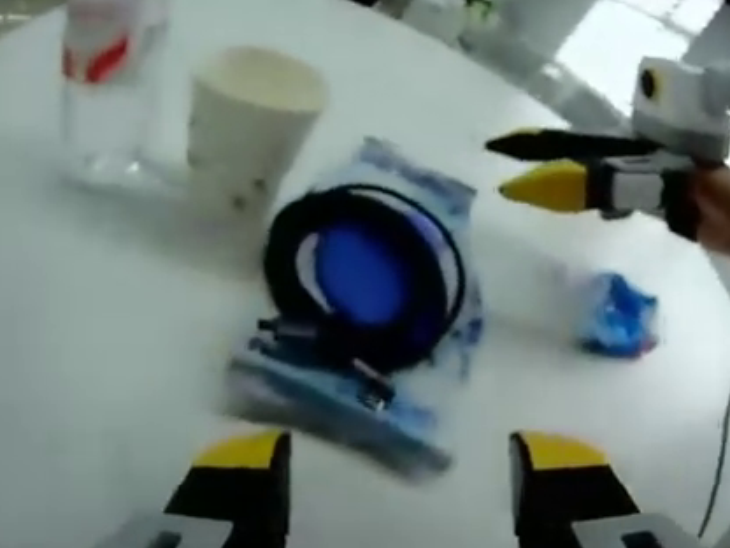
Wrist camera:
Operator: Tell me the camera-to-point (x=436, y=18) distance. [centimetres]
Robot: ~237.4 cm
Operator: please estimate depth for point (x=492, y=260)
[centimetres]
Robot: ~28.3 cm
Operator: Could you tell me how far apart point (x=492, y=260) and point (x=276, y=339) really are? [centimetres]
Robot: ~19.8 cm
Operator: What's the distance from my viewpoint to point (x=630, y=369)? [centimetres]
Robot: ~28.4 cm
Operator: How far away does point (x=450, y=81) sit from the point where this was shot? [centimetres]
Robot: ~61.1 cm
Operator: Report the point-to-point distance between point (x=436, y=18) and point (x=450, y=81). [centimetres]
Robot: ~243.7 cm
